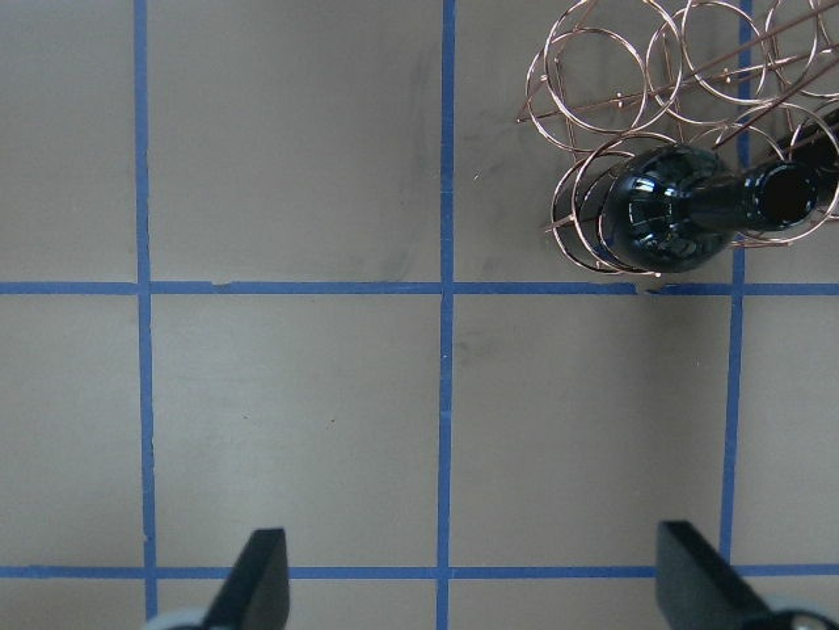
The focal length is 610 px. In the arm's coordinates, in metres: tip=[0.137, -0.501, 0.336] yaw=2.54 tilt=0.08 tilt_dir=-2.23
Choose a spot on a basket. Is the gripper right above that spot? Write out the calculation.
Basket: at (629, 79)
Spot straight below the gripper: (437, 378)
Error right in the picture ≈ 0.156 m
Error up in the picture ≈ 0.237 m
Picture right, in the arm's axes = (cos(yaw), sin(yaw)) = (cos(2.54), sin(2.54)) = (-0.824, 0.566)
Picture up, in the arm's axes = (-sin(yaw), cos(yaw)) = (-0.566, -0.824)
Move = error right * picture right + error up * picture up = 0.156 * (-0.824, 0.566) + 0.237 * (-0.566, -0.824) = (-0.263, -0.107) m
New position = tip + move = (0.137, -0.501) + (-0.263, -0.107) = (-0.126, -0.608) m
Length of the move = sqrt((-0.263)^2 + (-0.107)^2) = 0.284 m
Lined up (within 0.02 m)? 0.284 >= 0.02, so no
